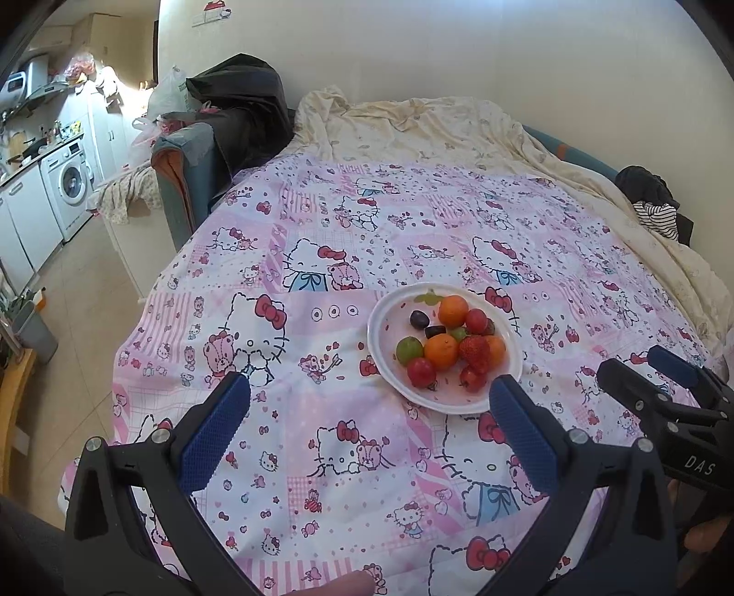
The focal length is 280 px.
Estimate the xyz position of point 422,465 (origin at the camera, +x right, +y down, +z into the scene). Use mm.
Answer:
(52, 164, 233)

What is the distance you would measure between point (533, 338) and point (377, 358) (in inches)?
9.42

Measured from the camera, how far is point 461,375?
302 millimetres

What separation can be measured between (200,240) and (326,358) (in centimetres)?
26.6

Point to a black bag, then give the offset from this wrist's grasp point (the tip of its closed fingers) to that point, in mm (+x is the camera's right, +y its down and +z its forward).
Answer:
(243, 106), offset (-489, -773, 716)

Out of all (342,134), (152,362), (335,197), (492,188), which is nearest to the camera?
(152,362)

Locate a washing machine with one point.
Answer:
(69,184)

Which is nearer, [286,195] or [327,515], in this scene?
[327,515]

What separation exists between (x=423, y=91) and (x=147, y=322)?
1692 millimetres

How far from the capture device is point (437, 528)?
163 millimetres

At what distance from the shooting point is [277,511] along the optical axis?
0.581 feet

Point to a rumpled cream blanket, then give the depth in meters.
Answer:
[436,124], 1.216 meters

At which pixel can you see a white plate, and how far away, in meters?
(383, 321), 0.351 meters

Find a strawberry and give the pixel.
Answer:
[475, 349]

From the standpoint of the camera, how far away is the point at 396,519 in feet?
0.574

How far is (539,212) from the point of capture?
672mm

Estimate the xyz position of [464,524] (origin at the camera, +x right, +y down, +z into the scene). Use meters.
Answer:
(0.079, 0.190, 0.166)

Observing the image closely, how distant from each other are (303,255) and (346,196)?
0.240 meters

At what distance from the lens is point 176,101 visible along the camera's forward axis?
67.5 cm

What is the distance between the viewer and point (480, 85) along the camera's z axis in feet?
4.240

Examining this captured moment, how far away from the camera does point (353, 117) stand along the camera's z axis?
4.006ft

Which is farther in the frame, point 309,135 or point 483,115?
point 483,115
